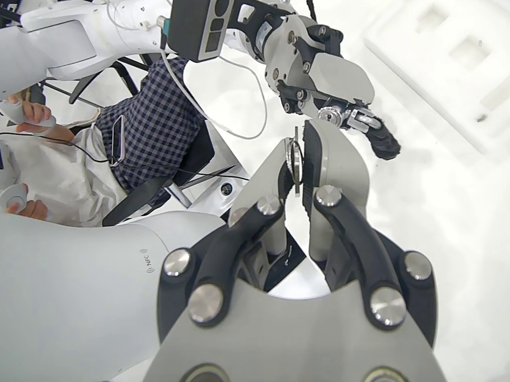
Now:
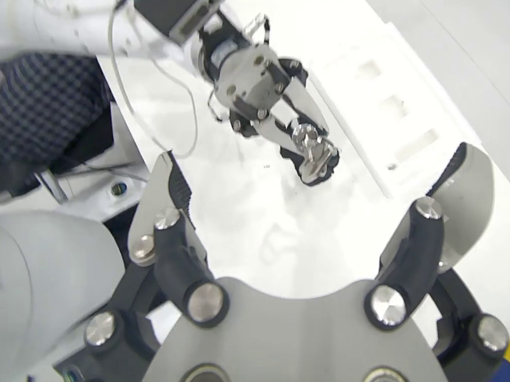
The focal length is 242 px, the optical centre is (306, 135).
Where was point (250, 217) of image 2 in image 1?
hidden
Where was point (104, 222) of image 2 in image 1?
[221, 216]
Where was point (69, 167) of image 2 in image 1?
[187, 178]
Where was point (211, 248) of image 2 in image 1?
[308, 228]
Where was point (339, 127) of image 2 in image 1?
[411, 89]
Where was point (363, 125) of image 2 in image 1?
[437, 80]
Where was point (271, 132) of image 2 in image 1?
moved
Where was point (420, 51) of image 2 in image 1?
out of view
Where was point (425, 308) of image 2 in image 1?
out of view
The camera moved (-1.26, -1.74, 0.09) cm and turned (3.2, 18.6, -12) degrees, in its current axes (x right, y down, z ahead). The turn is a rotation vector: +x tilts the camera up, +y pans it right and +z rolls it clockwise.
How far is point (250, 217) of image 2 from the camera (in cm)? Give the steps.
Same point in image 1: hidden, so can't triangulate
Estimated depth ≈ 46.6 cm
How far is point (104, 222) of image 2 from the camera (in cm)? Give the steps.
Same point in image 1: (221, 216)
Lens distortion: too large to triangulate
Estimated depth ≈ 70.7 cm
